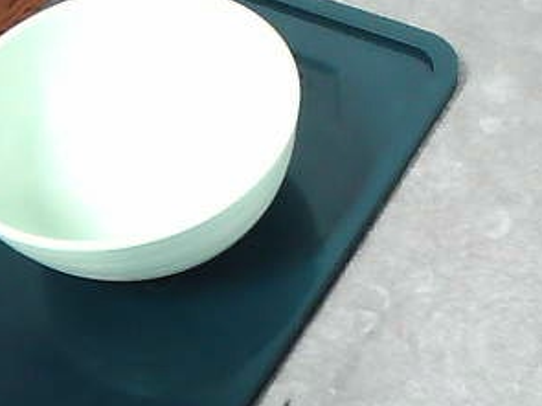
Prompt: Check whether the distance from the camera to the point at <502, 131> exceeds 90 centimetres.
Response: nope

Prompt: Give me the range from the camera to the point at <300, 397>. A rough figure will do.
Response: approx. 31 centimetres

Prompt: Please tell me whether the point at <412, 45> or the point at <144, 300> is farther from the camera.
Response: the point at <412, 45>

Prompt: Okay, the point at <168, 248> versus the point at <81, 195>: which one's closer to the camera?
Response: the point at <168, 248>

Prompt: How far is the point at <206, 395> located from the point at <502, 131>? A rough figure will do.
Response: approx. 18 centimetres

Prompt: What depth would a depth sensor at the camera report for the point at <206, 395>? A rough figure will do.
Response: approx. 31 centimetres

